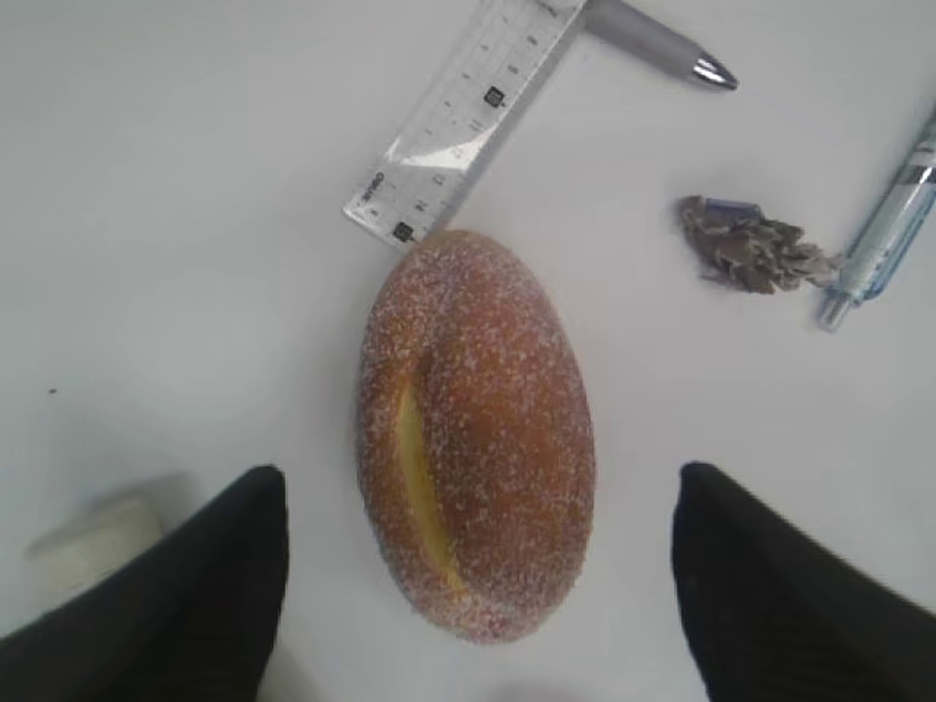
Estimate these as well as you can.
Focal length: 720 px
- Give the along-axis distance from the fingertip plane to the bread. Round it. Tell me briefly.
- Looks like 5 centimetres.
